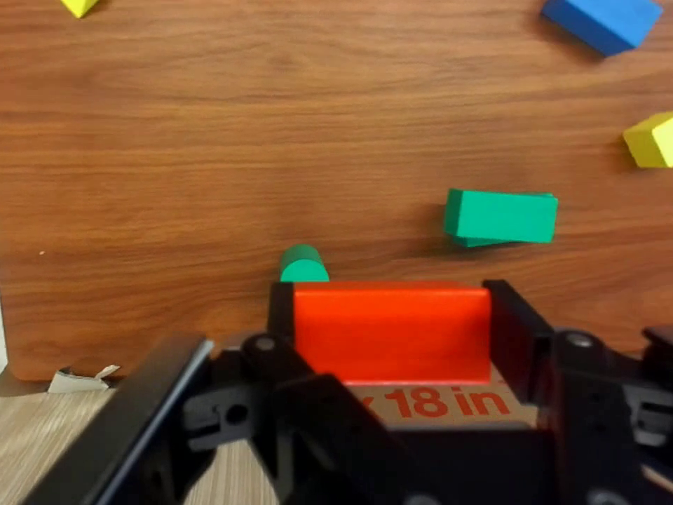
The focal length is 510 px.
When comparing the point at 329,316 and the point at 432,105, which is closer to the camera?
the point at 329,316

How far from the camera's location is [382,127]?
36.7 cm

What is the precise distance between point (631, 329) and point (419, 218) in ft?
0.618

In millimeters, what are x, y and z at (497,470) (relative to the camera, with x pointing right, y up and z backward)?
(27, -36, -87)

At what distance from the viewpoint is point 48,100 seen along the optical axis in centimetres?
34.1

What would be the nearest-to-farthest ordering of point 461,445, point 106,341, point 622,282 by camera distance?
point 461,445 → point 106,341 → point 622,282

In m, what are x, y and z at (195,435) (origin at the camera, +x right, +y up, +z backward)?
(-0.031, -0.040, -0.112)

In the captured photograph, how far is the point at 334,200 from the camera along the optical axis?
37.2 centimetres

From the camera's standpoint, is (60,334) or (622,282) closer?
(60,334)

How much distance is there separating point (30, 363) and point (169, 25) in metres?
0.263

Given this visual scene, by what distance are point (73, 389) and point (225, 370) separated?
30.3 centimetres

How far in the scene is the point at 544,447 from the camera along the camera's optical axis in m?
0.093

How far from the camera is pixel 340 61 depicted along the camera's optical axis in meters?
0.356

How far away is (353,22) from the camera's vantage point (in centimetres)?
35.3

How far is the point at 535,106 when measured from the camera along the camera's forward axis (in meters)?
0.375

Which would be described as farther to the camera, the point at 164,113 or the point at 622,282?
the point at 622,282

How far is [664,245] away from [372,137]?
0.772 ft

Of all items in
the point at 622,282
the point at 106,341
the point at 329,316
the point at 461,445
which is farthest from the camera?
the point at 622,282

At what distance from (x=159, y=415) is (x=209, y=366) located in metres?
0.023

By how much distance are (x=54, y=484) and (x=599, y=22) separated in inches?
15.11

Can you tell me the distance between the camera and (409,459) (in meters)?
0.077

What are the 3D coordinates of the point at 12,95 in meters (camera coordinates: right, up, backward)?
(-0.220, 0.107, -0.338)

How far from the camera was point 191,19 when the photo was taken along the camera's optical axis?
0.342 meters
